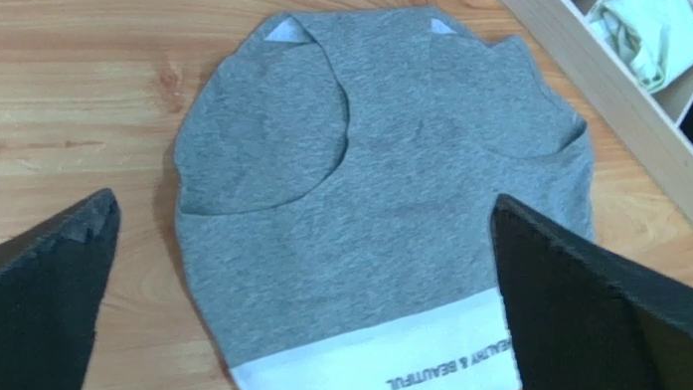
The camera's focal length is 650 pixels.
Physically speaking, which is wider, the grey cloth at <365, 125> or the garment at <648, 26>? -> The grey cloth
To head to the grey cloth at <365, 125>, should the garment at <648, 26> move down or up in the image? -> Down
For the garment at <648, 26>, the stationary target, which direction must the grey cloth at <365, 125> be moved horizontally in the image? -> Right
